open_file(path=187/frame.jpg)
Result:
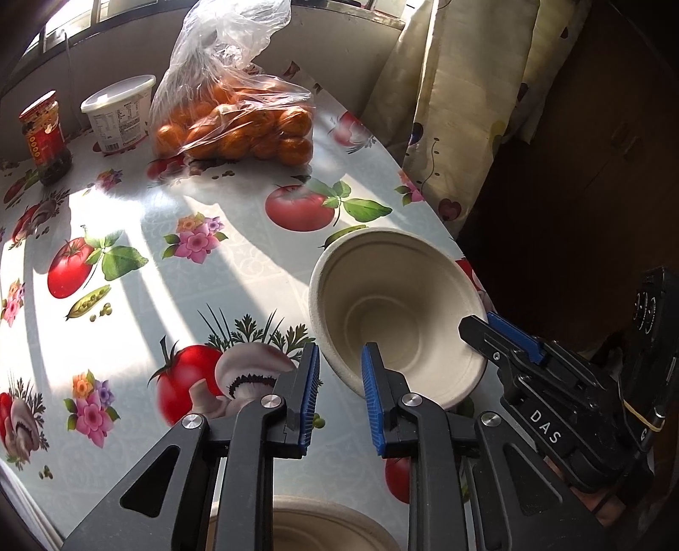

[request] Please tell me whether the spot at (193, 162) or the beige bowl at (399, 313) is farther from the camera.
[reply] The spot at (193, 162) is deeper.
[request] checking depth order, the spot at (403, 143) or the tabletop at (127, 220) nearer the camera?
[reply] The tabletop at (127, 220) is nearer.
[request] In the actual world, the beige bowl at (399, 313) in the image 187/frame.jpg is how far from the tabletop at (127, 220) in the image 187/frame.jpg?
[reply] 26.8cm or so.
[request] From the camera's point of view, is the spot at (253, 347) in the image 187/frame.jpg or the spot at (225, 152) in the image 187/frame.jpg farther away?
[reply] The spot at (225, 152) in the image 187/frame.jpg is the farther one.
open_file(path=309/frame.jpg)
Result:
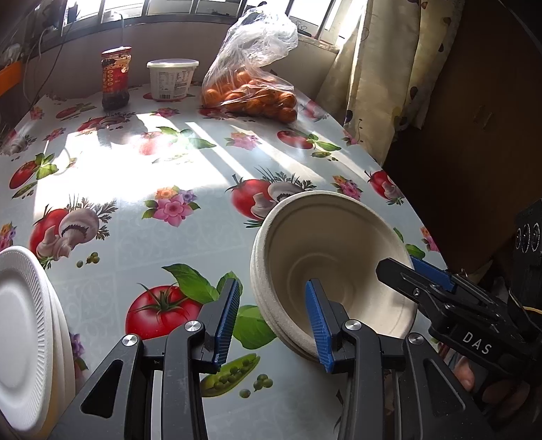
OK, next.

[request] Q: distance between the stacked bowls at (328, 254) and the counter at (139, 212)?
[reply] Somewhere around 18.7cm.
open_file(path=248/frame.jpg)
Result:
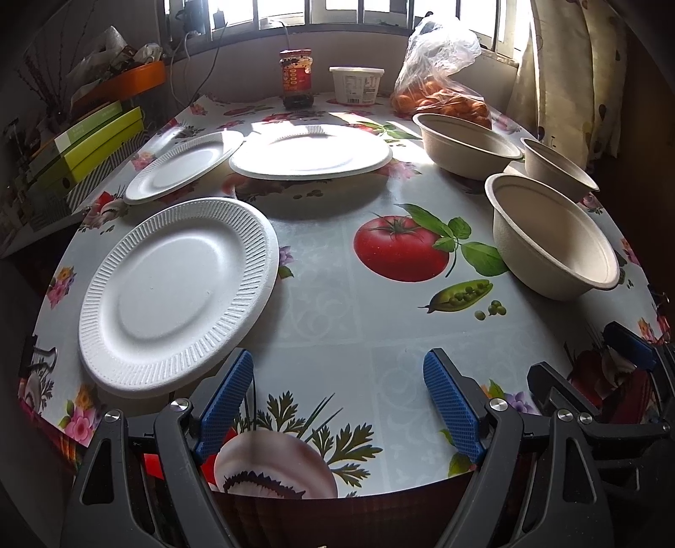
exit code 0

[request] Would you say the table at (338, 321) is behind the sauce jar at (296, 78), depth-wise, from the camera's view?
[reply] No.
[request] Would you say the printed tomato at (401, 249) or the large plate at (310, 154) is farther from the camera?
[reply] The large plate is further away.
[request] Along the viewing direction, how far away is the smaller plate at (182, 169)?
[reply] That's 28.0cm.
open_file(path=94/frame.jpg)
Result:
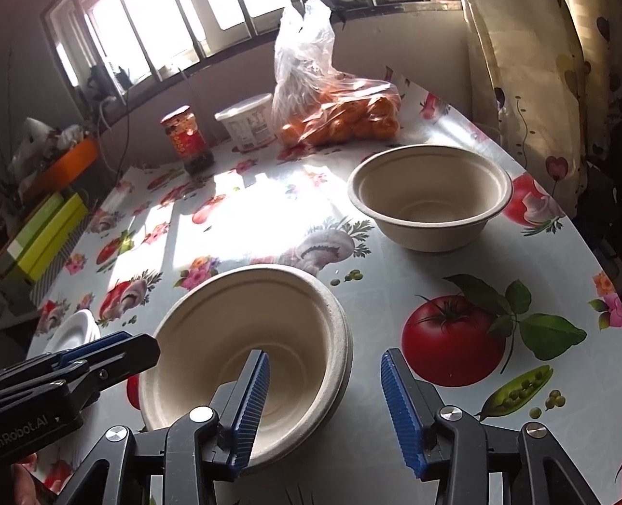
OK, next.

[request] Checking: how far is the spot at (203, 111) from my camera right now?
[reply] Roughly 67.1cm from the viewpoint.
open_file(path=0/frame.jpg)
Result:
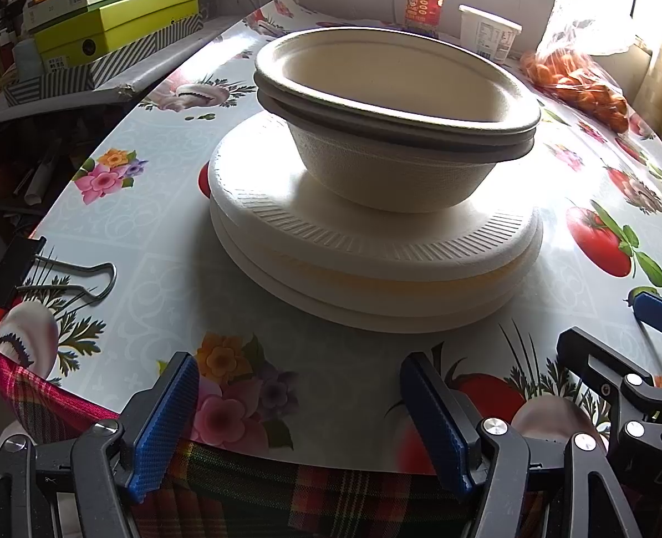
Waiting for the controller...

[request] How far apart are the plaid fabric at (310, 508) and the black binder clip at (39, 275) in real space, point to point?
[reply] My estimate is 17.5cm.
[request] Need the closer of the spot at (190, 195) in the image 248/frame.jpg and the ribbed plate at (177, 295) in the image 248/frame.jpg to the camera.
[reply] Pretty sure it's the ribbed plate at (177, 295) in the image 248/frame.jpg.
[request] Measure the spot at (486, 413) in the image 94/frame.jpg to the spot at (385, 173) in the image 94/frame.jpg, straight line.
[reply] Roughly 21.2cm in a straight line.
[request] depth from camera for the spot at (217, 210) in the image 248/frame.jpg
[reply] Maybe 19.5cm.
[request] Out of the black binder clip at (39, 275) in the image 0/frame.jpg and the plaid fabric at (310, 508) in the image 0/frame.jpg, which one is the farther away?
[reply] The more distant is the black binder clip.
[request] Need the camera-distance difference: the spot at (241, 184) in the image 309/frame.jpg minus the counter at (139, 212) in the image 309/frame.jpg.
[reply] It's 6.6cm deeper.
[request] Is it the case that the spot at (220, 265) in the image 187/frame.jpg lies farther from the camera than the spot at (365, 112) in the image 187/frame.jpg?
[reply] No.
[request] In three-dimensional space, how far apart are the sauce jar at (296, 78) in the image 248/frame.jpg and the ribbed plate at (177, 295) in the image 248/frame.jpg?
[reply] About 48.0cm, straight-line.
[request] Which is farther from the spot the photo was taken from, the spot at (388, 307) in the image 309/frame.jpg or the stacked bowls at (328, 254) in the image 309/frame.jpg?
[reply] The stacked bowls at (328, 254) in the image 309/frame.jpg is the farther one.
